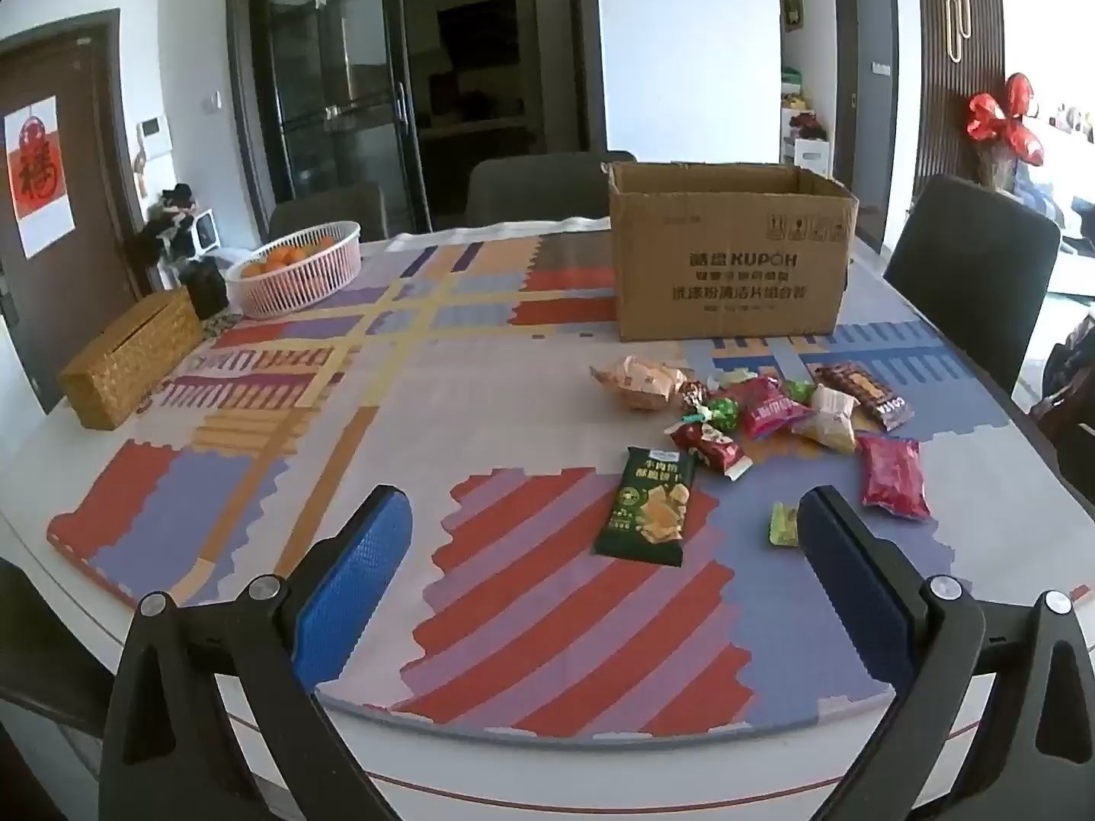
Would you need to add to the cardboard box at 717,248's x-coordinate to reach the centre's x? no
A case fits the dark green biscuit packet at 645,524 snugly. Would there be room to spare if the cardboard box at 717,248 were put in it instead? no
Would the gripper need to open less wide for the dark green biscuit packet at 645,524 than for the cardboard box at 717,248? yes
